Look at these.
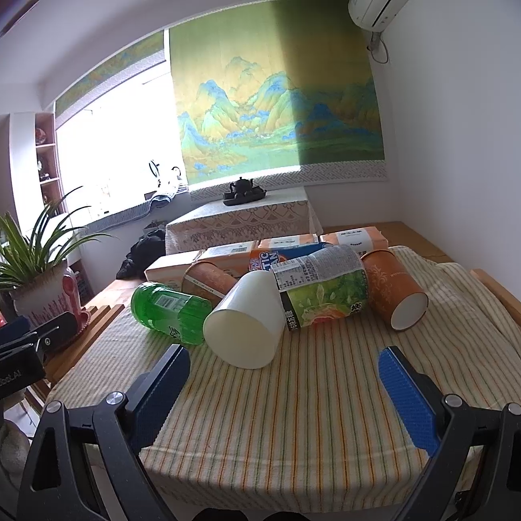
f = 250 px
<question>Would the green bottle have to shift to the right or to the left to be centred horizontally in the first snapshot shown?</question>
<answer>right</answer>
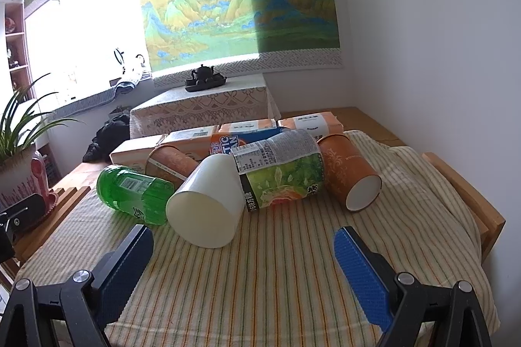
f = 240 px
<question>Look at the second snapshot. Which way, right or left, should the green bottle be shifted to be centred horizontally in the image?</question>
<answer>right</answer>
